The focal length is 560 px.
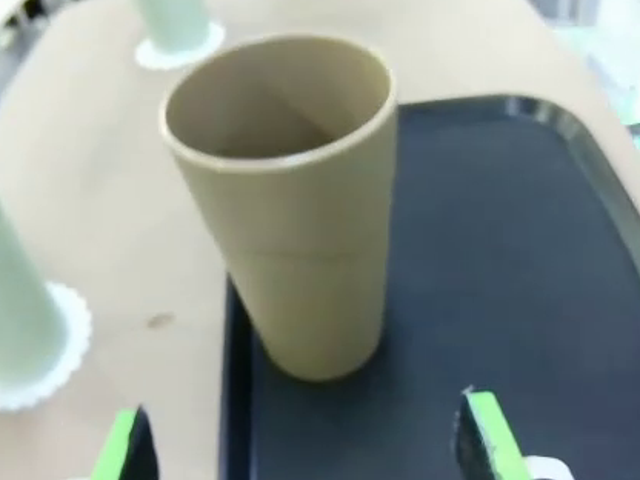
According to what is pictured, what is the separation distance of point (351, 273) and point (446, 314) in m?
0.11

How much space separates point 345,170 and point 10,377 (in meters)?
0.25

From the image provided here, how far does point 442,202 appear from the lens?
1.199ft

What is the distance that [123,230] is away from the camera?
1.267 feet

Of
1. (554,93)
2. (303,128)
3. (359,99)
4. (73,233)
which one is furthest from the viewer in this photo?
(554,93)

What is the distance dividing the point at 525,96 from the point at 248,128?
0.874ft

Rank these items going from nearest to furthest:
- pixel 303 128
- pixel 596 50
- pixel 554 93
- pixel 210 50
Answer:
pixel 303 128 → pixel 554 93 → pixel 210 50 → pixel 596 50

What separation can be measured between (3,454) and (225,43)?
438 mm

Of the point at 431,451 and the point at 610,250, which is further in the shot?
the point at 610,250

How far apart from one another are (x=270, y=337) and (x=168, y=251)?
0.430 feet

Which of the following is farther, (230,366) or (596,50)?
(596,50)

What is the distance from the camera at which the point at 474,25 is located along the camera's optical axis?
1.714 ft

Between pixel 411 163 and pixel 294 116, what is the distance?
0.548 feet

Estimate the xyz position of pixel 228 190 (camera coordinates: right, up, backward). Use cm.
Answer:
(-2.9, 1.6, -17.6)

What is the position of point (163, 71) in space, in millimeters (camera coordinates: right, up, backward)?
(-154, 169, -530)

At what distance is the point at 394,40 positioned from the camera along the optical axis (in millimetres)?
515

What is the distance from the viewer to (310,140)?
0.836 ft

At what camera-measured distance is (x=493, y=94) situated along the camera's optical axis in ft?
1.45

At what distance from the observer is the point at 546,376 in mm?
276

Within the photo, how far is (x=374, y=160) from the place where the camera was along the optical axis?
0.600ft

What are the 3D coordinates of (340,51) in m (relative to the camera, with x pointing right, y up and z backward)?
(0.009, 0.075, -0.216)

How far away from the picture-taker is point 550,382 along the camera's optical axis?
274mm

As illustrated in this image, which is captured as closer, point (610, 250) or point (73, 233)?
point (610, 250)
